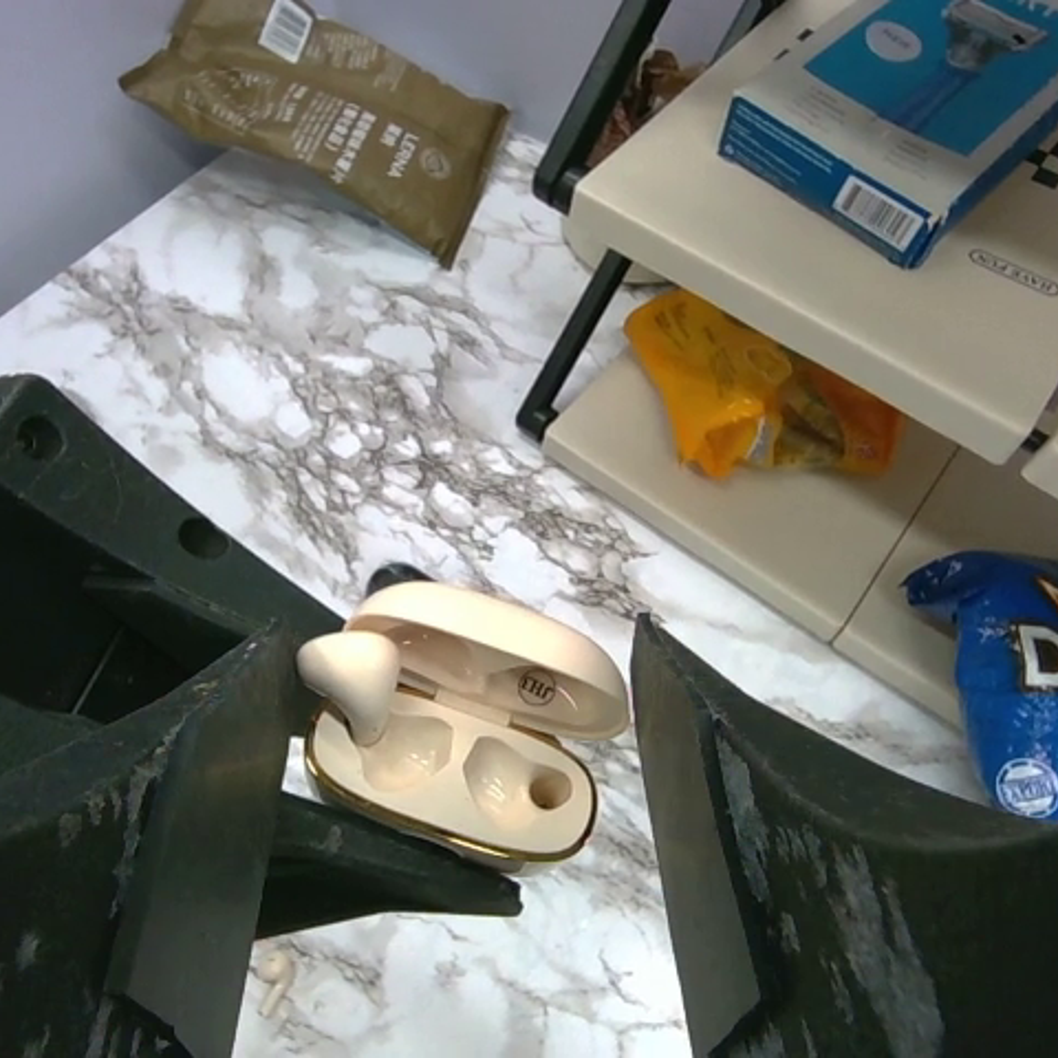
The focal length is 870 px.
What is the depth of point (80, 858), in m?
0.07
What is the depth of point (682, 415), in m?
0.55
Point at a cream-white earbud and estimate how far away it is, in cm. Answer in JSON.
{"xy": [347, 666], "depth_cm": 14.6}
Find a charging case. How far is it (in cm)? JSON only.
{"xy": [470, 770], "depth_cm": 15.3}
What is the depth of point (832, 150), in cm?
38.6
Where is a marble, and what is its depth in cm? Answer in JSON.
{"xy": [322, 384], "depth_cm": 64.1}
